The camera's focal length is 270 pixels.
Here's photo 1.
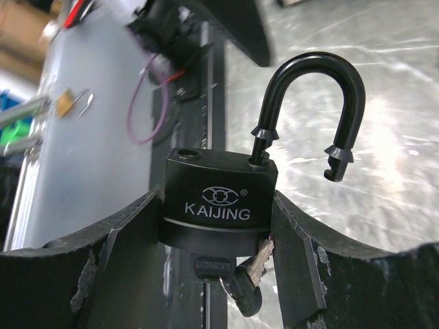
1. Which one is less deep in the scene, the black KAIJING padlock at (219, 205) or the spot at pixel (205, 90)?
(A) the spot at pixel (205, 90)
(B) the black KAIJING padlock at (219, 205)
B
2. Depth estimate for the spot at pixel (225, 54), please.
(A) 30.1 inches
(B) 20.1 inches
B
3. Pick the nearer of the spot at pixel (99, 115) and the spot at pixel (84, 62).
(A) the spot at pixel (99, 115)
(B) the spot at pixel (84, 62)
A
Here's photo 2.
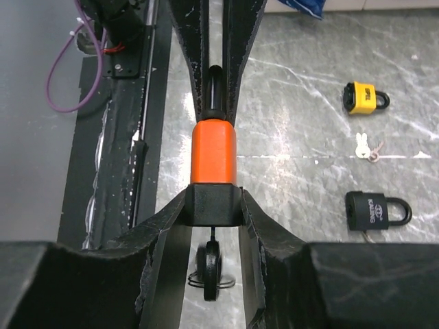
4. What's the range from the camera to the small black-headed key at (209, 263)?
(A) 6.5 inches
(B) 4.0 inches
B
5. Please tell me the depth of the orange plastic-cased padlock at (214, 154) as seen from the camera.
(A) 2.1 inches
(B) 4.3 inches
B
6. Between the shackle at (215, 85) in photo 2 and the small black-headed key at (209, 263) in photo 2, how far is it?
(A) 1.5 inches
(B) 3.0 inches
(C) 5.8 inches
B
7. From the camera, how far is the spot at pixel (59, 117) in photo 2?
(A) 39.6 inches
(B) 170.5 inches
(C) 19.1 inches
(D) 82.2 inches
C
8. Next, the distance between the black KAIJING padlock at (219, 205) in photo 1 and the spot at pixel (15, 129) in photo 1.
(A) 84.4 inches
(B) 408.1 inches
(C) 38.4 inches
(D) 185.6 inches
C
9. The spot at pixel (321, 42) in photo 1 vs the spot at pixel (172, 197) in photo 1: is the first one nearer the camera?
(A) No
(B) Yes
A
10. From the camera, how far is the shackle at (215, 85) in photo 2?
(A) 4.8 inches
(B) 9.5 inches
A
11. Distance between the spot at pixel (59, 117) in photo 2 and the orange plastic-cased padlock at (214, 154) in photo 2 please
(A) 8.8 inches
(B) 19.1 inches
B
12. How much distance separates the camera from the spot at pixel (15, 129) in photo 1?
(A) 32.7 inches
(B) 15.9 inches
A
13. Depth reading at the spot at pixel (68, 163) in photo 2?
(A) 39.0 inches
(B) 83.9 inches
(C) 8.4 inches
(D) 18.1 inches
D
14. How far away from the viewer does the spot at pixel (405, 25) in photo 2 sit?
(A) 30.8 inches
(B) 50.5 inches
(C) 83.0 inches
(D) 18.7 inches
D
